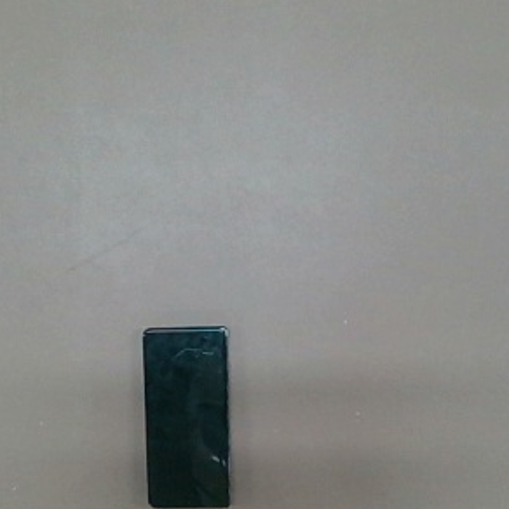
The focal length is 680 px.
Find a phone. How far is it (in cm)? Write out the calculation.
Position in the image: (185, 358)
Edges: (185, 328), (188, 506)
Size in the image = √((188 - 185)² + (506 - 328)²) = 178 px
Physical size ≈ 15.5 cm
Distance = focal length · physical size / size in the image = 680 · 15.5 / 178 = 59.2 cm
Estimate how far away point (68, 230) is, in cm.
56.9
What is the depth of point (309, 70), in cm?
55.2
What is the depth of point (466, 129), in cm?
55.5
